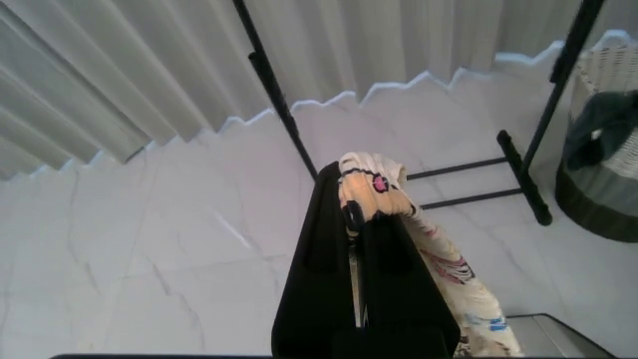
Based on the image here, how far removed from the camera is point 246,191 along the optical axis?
146.2 centimetres

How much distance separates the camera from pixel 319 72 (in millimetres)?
1488

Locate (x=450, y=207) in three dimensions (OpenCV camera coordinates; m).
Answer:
(0.486, 0.096, 1.178)

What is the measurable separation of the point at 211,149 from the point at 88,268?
781 mm

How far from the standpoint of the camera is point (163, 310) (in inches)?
48.67

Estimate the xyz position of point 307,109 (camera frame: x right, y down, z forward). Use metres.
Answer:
(-0.049, -0.371, 1.653)

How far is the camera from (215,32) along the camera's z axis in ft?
4.350

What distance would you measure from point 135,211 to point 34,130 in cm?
71.2

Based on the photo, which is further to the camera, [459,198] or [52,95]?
[52,95]

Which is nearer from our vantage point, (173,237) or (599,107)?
(599,107)

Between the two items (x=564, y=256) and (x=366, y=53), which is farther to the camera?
(x=366, y=53)

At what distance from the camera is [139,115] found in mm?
1610

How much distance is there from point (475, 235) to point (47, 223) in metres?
2.044

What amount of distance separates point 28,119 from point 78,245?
27.06 inches

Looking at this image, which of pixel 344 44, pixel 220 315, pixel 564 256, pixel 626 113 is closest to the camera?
pixel 626 113

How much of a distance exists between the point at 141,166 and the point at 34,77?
0.580 metres

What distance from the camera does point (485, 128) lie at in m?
1.321

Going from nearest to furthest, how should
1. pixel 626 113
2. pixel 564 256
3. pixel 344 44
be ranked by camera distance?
pixel 626 113 < pixel 564 256 < pixel 344 44

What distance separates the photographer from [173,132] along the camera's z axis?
1.735m

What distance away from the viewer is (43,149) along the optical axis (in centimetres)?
178.4

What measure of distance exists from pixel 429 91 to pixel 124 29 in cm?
132.6

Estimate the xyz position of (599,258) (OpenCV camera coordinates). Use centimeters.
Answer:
(85.6, 23.4, 97.1)

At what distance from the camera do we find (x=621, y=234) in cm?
94.5
